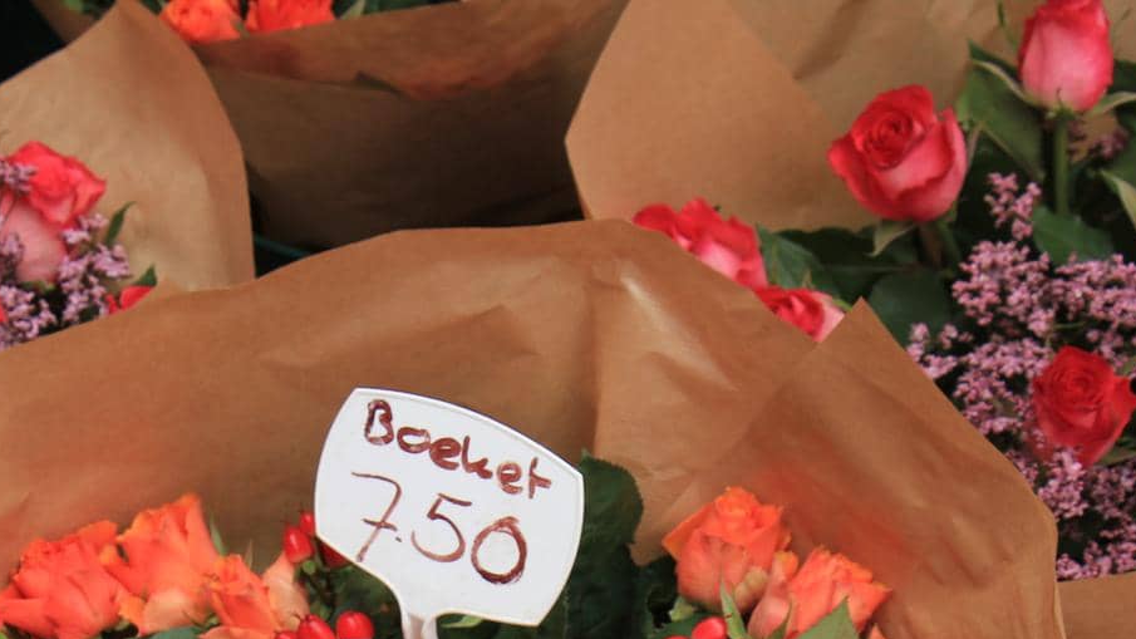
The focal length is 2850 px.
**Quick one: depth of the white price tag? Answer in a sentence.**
It's 89.0 centimetres away.

